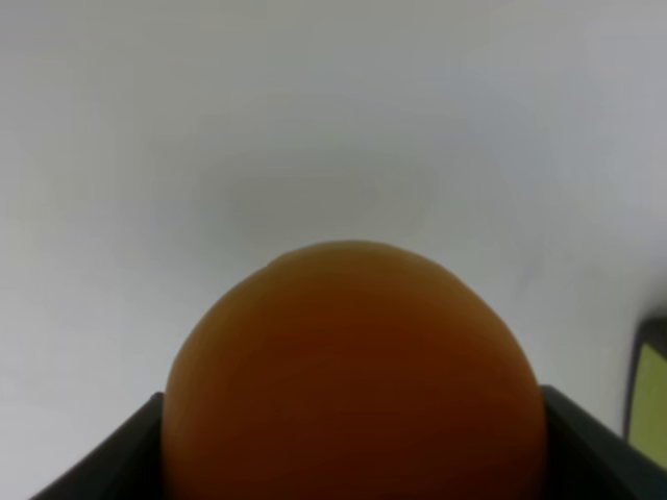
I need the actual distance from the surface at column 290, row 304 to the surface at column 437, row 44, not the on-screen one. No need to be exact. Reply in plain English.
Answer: The distance is about 10 cm.
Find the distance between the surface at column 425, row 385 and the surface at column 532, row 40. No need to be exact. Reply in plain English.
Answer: Approximately 11 cm.
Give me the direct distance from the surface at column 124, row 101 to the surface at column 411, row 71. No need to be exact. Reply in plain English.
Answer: 7 cm or so.
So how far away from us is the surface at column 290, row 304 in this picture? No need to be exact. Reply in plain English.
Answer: The camera is 9 cm from the surface at column 290, row 304.
